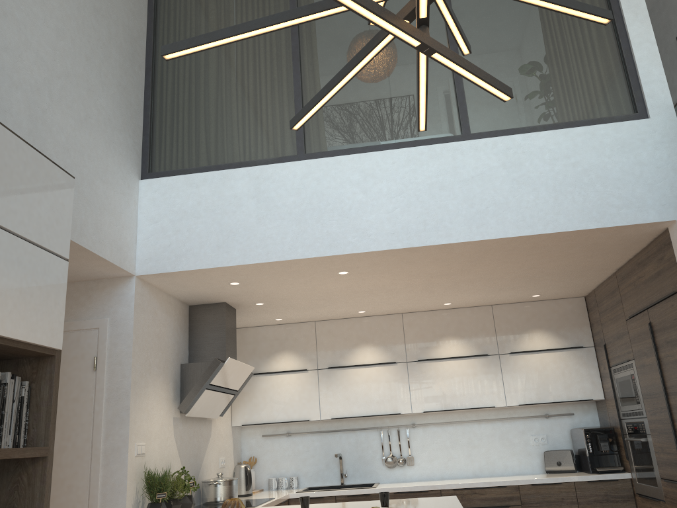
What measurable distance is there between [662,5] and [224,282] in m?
5.55

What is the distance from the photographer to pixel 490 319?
5.59 m

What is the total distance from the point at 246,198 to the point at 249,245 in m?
0.34

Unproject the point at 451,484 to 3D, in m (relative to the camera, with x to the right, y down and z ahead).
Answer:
(0.96, 1.94, 4.95)

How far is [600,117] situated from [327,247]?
6.54 feet

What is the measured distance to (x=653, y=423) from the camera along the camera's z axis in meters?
4.23

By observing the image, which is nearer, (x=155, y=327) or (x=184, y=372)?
(x=155, y=327)

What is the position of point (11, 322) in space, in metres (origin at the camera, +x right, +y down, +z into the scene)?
(-1.19, 0.25, 2.14)

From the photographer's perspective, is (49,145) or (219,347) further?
(219,347)

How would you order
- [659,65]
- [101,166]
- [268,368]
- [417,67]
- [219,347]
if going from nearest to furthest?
1. [417,67]
2. [101,166]
3. [659,65]
4. [219,347]
5. [268,368]

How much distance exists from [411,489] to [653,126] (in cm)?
338

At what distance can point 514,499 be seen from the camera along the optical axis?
16.0 feet

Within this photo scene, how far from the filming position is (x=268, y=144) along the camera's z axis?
414 cm

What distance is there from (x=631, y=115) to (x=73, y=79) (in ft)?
11.4

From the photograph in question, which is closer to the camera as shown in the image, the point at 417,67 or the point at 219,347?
the point at 417,67

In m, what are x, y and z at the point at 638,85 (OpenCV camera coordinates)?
(1.98, -1.11, 3.87)

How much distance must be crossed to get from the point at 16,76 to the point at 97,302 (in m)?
1.58

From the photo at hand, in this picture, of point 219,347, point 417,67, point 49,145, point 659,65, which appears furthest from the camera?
point 219,347

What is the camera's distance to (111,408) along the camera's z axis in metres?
3.68

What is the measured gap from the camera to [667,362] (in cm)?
389

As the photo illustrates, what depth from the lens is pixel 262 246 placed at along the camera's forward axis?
3867mm

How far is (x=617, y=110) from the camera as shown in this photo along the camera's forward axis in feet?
12.7

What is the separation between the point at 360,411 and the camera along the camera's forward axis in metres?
5.50
